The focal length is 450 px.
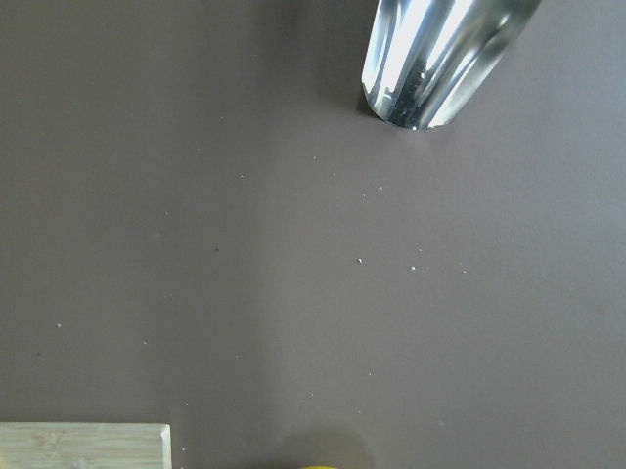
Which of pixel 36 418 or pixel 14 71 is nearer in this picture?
pixel 14 71

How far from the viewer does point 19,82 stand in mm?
325

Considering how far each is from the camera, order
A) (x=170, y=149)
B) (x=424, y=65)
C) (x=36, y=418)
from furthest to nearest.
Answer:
1. (x=36, y=418)
2. (x=170, y=149)
3. (x=424, y=65)

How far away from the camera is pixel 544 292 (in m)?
0.341

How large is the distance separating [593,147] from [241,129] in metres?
0.258

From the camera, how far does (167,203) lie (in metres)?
0.334

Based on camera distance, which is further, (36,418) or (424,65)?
(36,418)

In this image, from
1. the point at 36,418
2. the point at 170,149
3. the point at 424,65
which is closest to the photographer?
the point at 424,65

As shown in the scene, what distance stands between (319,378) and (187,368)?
10.2cm

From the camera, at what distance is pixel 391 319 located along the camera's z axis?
13.52 inches

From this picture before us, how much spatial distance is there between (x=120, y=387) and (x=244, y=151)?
205 millimetres

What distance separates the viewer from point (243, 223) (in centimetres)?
33.6

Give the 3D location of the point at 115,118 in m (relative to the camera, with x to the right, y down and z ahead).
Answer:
(-0.144, -0.083, 0.328)

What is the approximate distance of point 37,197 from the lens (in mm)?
333

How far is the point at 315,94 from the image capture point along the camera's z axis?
0.327 m

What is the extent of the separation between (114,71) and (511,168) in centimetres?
29.6

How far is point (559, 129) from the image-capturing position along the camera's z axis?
0.330 metres

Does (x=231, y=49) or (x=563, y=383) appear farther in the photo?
(x=563, y=383)

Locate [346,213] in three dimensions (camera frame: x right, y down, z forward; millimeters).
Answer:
(24, -15, 335)

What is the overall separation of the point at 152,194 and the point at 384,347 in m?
0.209

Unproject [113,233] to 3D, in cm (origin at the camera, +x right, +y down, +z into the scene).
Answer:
(-14.9, 0.0, 33.6)

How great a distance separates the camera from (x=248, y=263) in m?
0.339

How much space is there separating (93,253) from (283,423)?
0.194m
